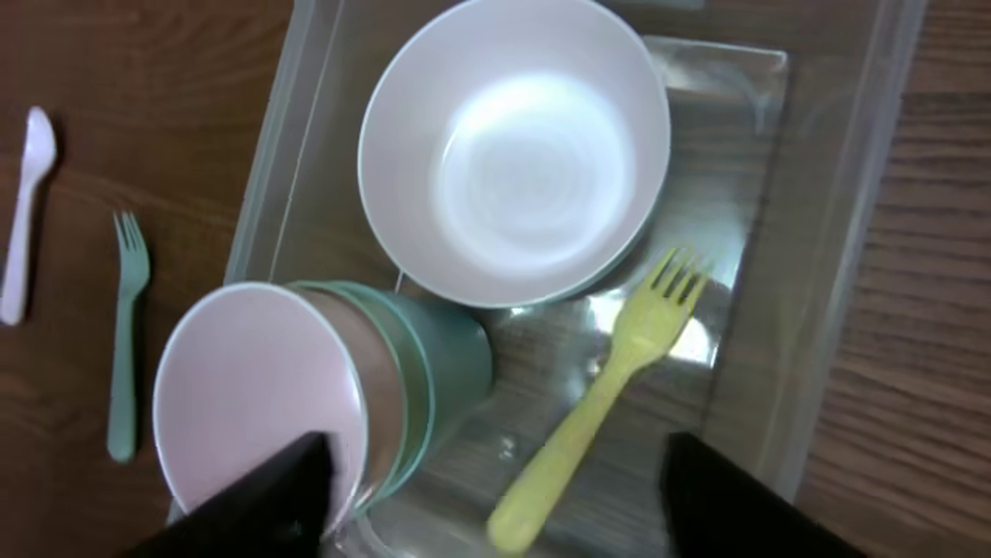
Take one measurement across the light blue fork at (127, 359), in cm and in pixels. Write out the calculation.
Actual span ≈ 16.1 cm
Edge pixels: (124, 462), (133, 216)
Span in pixels = √((133 − 124)² + (462 − 216)²) = 246 px
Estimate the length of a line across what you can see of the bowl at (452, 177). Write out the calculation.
Actual span ≈ 11.7 cm
Edge pixels: (358, 154), (668, 154)
Span in pixels = 668 − 358 = 310 px
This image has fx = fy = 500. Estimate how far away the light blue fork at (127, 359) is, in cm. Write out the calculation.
Depth = focal length × actual span ÷ span in pixels = 500 × 16.1 ÷ 246 = 32.7 cm
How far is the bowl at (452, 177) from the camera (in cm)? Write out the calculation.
Depth = focal length × actual span ÷ span in pixels = 500 × 11.7 ÷ 310 = 18.9 cm
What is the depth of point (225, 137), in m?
0.319
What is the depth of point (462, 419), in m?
0.202
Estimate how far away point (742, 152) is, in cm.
21.8
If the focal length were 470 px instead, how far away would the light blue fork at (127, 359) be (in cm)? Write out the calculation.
Depth = focal length × actual span ÷ span in pixels = 470 × 16.1 ÷ 246 = 30.8 cm
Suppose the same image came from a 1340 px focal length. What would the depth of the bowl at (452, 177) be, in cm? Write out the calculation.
Depth = focal length × actual span ÷ span in pixels = 1340 × 11.7 ÷ 310 = 50.6 cm
